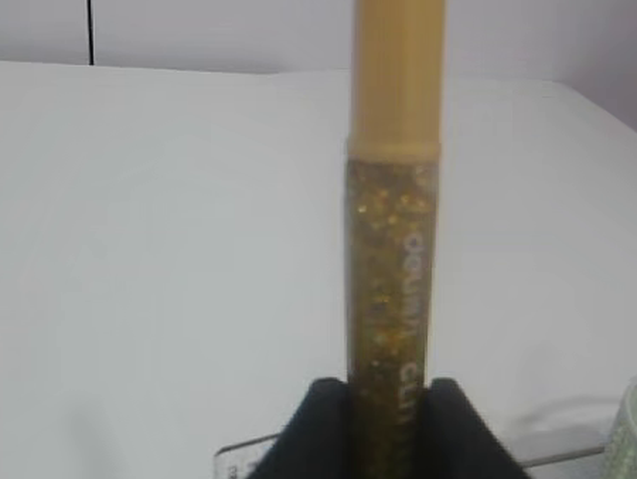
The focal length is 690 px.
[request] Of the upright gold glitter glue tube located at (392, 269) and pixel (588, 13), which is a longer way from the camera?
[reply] pixel (588, 13)
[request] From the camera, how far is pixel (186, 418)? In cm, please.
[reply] around 36.5 cm
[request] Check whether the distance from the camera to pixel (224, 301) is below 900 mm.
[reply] yes
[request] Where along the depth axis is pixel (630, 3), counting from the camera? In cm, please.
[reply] around 92.1 cm
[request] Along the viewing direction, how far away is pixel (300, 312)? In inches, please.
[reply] around 17.7 in
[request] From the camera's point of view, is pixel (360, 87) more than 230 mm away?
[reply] no
